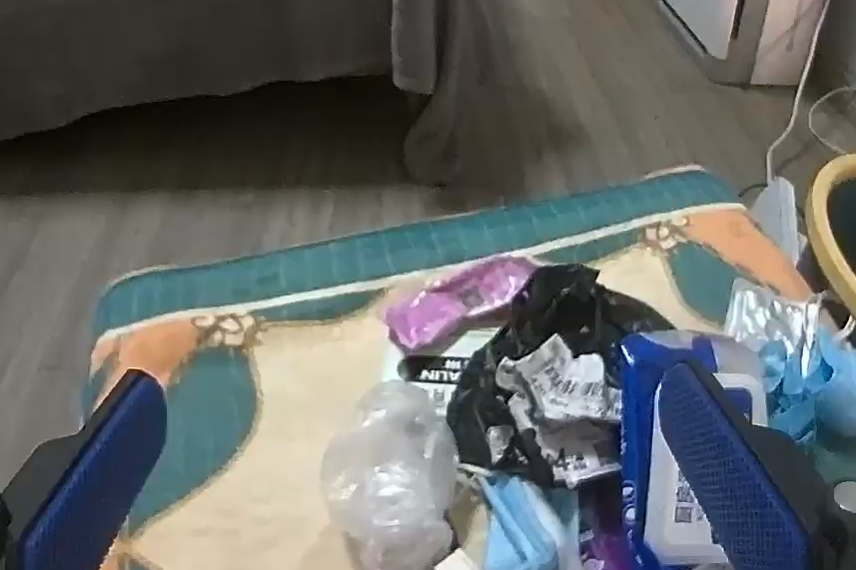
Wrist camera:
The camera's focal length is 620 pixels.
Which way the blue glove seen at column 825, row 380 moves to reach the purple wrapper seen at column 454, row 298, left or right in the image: left.
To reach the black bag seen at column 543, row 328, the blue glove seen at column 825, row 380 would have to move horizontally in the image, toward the left.
